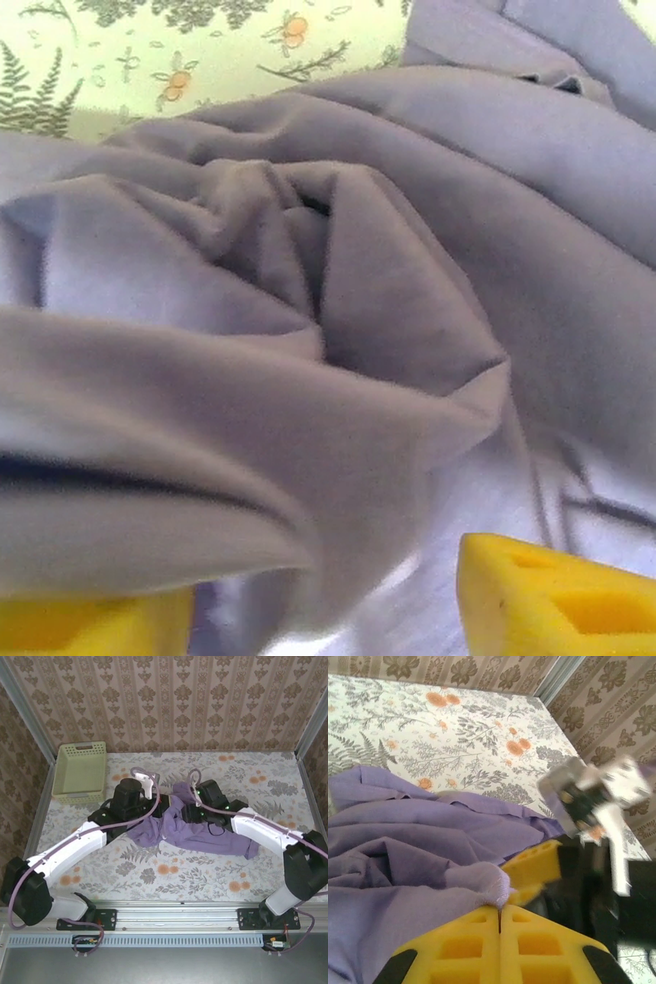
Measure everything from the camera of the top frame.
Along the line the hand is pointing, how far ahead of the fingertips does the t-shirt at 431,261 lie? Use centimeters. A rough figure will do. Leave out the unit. 9
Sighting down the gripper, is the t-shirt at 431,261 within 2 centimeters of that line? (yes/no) No
